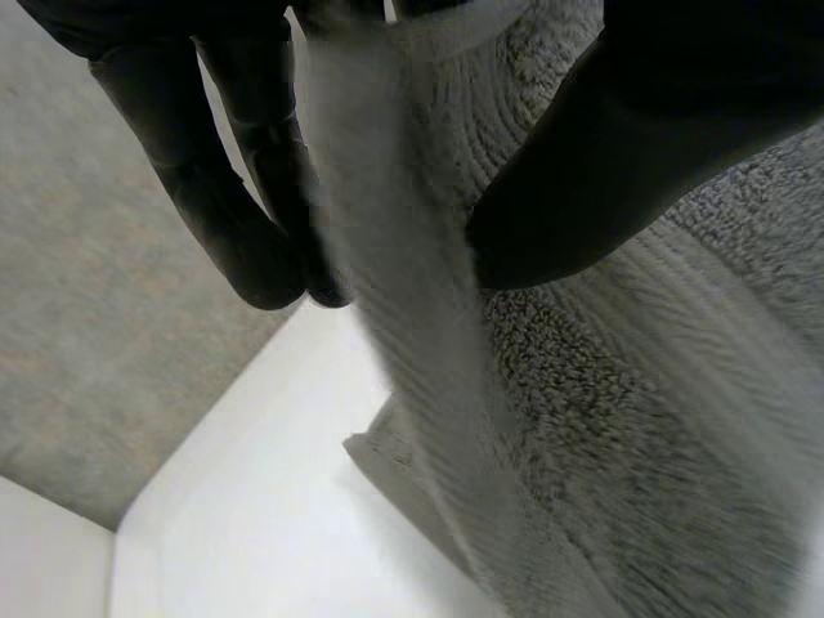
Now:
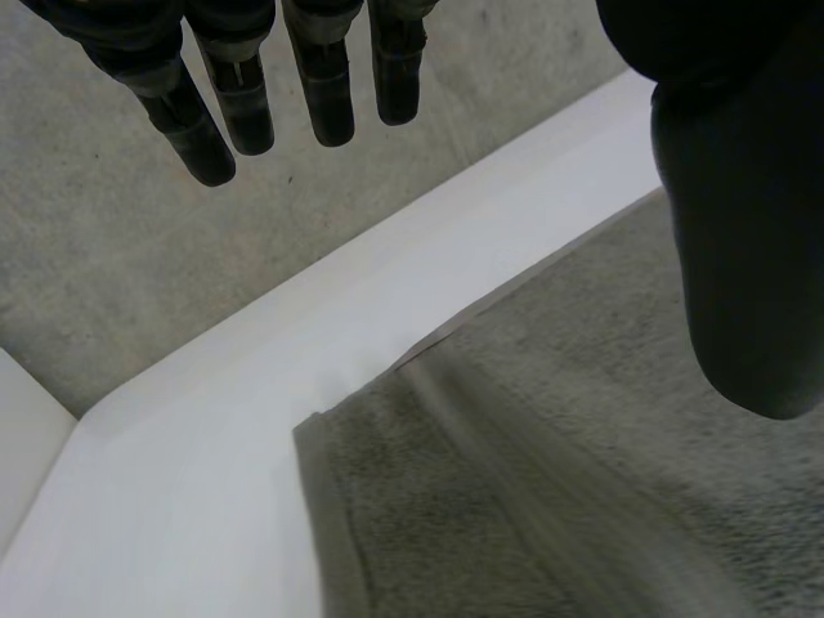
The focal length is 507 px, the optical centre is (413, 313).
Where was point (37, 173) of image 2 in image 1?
[13, 314]
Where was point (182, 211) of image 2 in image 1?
[156, 308]
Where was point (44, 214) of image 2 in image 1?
[29, 349]
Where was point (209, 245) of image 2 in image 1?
[190, 331]
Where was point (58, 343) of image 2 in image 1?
[74, 465]
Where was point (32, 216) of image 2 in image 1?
[19, 355]
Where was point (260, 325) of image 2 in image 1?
[262, 386]
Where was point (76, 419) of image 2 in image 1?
[112, 530]
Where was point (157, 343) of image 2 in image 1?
[168, 435]
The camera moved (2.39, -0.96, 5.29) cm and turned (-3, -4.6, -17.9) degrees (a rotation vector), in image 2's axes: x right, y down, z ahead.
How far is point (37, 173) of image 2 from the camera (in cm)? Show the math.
Match in image 1: (13, 314)
Lens distortion: small
With the camera's turn undone = (13, 314) rotated by (3, 4.6, 17.9) degrees = (94, 178)
Shift in x = 94 − 37 = 57 px
Pixels from centre = 94 − 413 = -319 px
Depth = (focal length × move right − pixels from centre × move ahead) ÷ shift = (507 × 2.39 − (-319) × 5.29) ÷ 57 = (1211.73 − (-1687.51)) ÷ 57 = 2899.24 ÷ 57 = 50.9 cm
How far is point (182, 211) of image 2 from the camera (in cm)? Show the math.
Match in image 1: (156, 308)
Lens distortion: small
With the camera's turn undone = (156, 308) rotated by (3, 4.6, 17.9) degrees = (221, 212)
Shift in x = 221 − 182 = 39 px
Pixels from centre = 221 − 413 = -192 px
Depth = (focal length × move right − pixels from centre × move ahead) ÷ shift = (507 × 2.39 − (-192) × 5.29) ÷ 39 = (1211.73 − (-1015.68)) ÷ 39 = 2227.41 ÷ 39 = 57.1 cm
